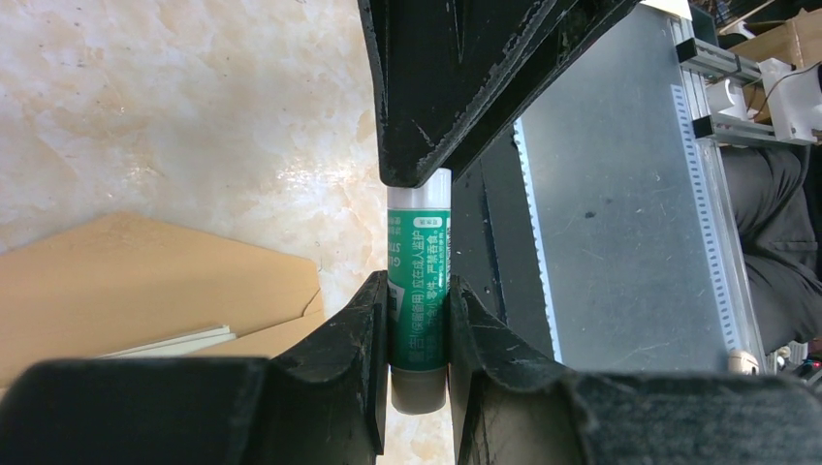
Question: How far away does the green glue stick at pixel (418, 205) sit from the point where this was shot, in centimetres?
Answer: About 11.9 cm.

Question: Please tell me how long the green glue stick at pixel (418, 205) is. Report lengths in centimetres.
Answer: Best guess, 6.7 cm.

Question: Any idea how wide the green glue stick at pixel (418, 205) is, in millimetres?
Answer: I'd estimate 17 mm.

